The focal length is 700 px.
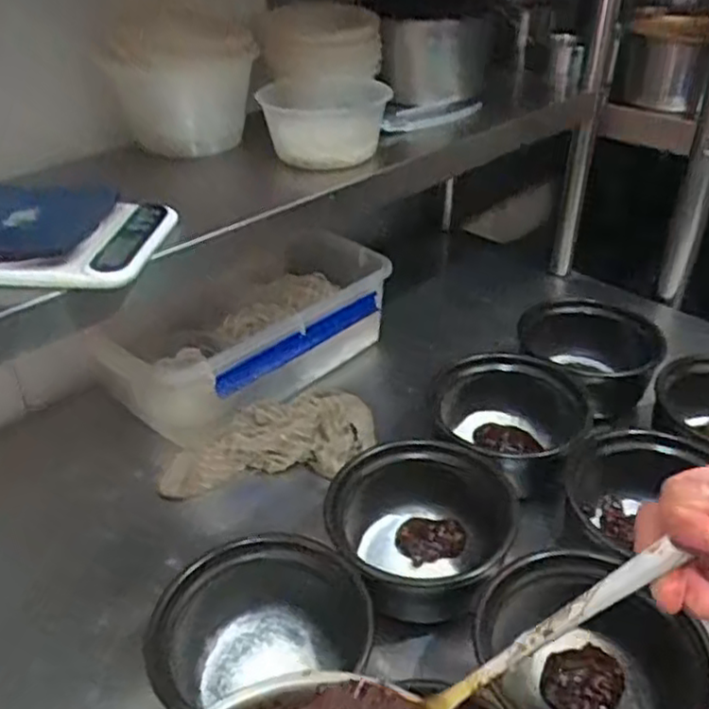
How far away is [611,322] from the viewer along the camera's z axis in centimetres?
91.1

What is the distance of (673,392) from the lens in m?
0.822

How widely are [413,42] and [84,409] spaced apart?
2.140ft

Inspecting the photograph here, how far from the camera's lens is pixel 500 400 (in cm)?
83.5

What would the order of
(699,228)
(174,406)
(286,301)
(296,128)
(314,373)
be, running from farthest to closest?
1. (699,228)
2. (286,301)
3. (314,373)
4. (174,406)
5. (296,128)

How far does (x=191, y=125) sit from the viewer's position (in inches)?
31.96

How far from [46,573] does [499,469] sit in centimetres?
45.8

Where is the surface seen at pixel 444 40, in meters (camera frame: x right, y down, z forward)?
(0.118, -0.409, 0.909)

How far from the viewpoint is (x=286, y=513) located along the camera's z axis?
0.752 metres

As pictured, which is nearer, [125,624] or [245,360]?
[125,624]

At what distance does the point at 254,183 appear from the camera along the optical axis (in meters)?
0.844

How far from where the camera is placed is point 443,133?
0.877m

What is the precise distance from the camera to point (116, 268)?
0.549m

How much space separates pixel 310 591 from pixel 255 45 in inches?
23.72

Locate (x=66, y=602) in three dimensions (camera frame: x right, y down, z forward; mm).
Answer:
(-273, 235, 662)

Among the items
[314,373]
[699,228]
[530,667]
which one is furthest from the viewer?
[699,228]

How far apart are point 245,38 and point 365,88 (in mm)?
154

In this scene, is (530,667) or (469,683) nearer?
(469,683)

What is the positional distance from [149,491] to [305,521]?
173 mm

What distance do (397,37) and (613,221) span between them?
528 mm

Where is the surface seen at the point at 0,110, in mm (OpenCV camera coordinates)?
(-479, -331, 944)

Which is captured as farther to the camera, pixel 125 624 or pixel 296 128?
pixel 296 128

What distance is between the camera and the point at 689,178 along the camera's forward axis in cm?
108.3
